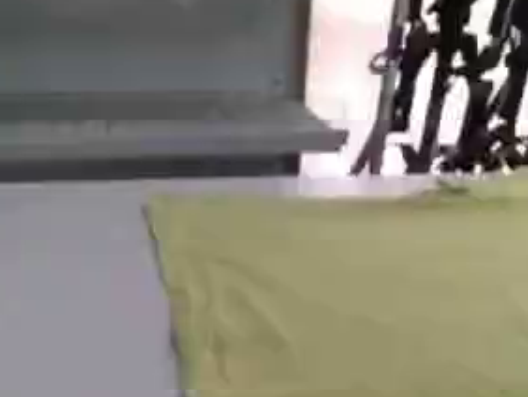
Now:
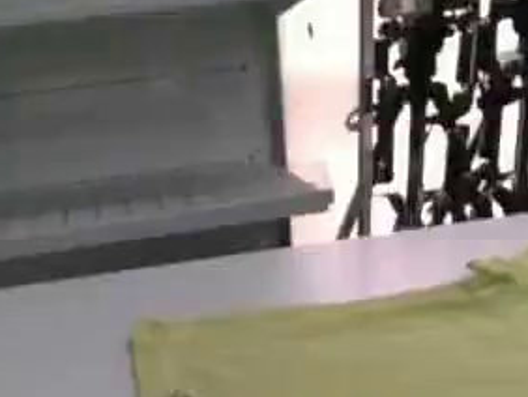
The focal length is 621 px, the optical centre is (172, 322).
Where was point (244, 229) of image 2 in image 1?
[253, 161]
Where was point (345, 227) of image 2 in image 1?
[355, 170]
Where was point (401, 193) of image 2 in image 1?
[414, 144]
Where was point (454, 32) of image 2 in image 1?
out of view
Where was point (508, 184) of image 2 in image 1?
[521, 149]
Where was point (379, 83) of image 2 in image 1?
[409, 27]
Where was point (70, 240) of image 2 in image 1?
[79, 149]
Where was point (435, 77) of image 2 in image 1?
[467, 27]
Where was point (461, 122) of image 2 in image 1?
[486, 77]
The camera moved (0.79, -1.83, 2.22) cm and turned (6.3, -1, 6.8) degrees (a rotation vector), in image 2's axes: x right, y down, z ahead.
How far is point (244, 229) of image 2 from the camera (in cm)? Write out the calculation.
Same point in image 1: (253, 161)
Lens distortion: small
Without the rotation = (253, 161) rotated by (-6.3, 1, -6.8) degrees = (247, 223)
Parallax in y = 223 − 229 = -6 px, too small to triangulate
Depth by eye ≈ 143.5 cm
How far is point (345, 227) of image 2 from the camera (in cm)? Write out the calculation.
Same point in image 1: (355, 170)
Lens distortion: small
Without the rotation = (355, 170) rotated by (-6.3, 1, -6.8) degrees = (348, 219)
Parallax in y = 219 − 227 = -8 px, too small to triangulate
Depth by eye ≈ 149.1 cm
